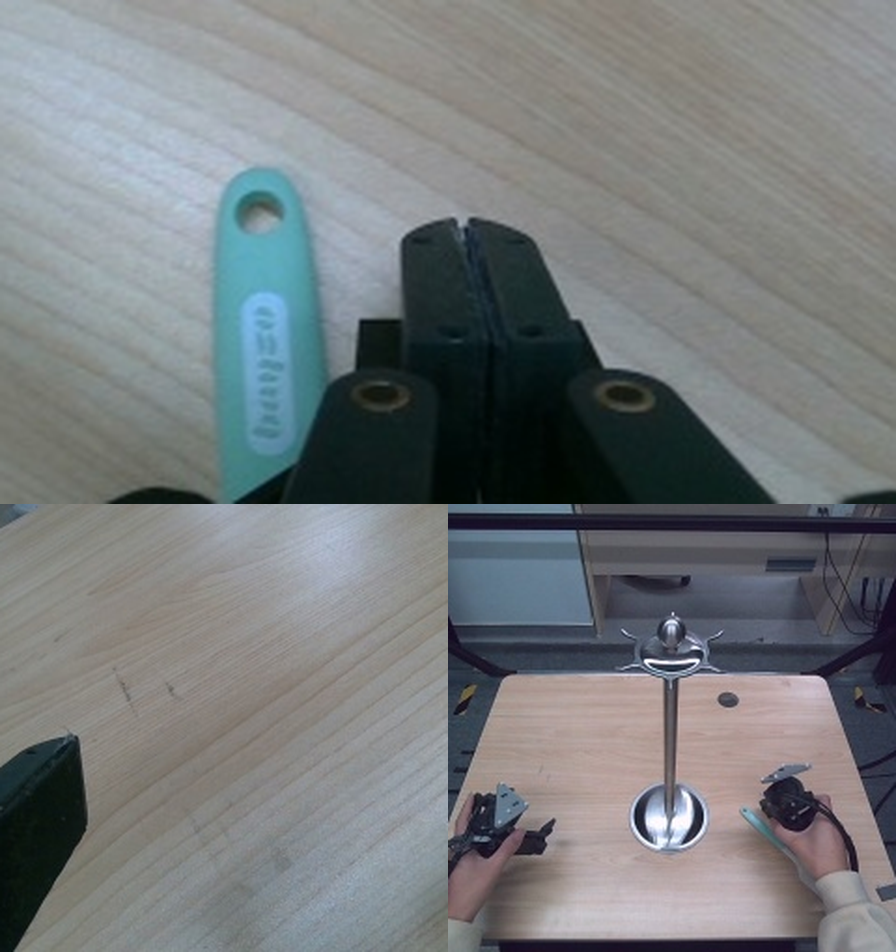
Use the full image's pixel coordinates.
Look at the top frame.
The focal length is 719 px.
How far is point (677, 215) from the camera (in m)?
0.131
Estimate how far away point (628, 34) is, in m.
0.142
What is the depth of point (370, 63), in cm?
13.5
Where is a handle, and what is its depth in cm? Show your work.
Position in the image: (267, 334)
Edges: (215, 336), (321, 336)
Size in pixels = 321 - 215 = 106 px
Physical size ~ 1.7 cm
Distance from the camera = focal length * physical size / size in pixels = 719 * 1.7 / 106 = 11.5 cm
